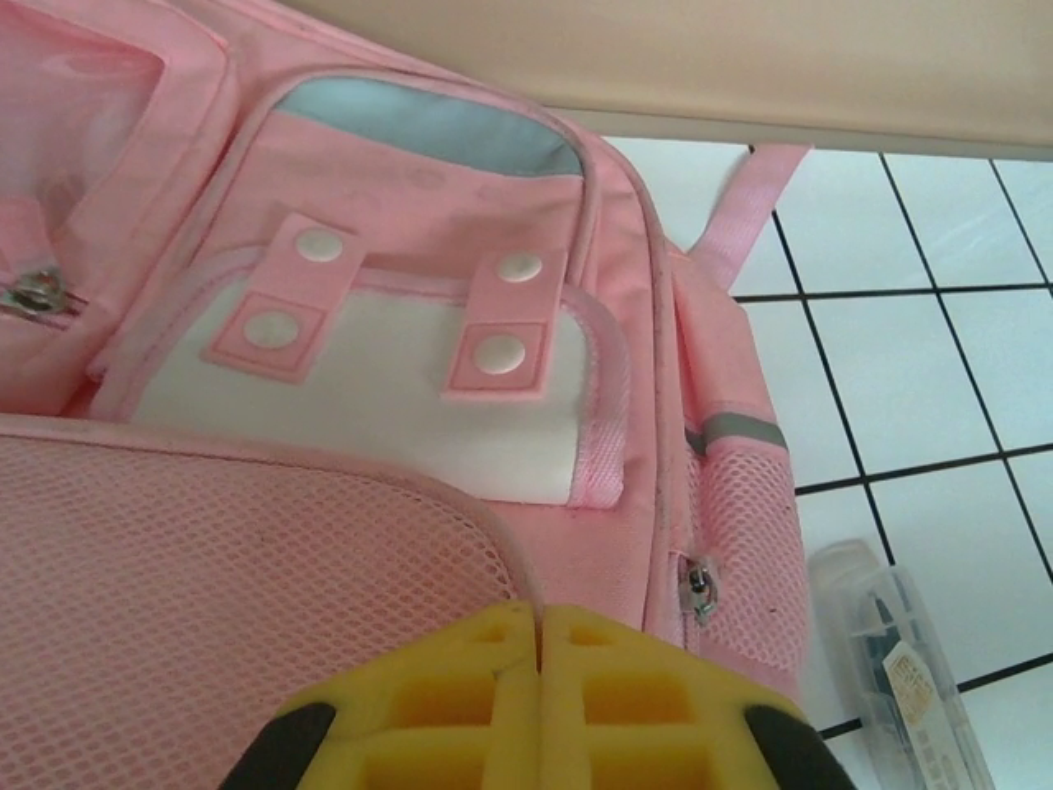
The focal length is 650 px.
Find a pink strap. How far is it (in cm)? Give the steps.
Position in the image: (759, 181)
Edges: (722, 192), (768, 219)
Size in pixels = √((768 - 722)² + (219 - 192)²) = 53 px
Real size ≈ 2.9 cm
Depth = focal length · real size / size in pixels = 650 · 2.9 / 53 = 35.6 cm
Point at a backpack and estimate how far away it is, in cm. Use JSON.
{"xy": [334, 297], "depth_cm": 20.0}
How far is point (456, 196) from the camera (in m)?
0.242
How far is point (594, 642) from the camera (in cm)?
7.9
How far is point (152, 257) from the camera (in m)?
0.206
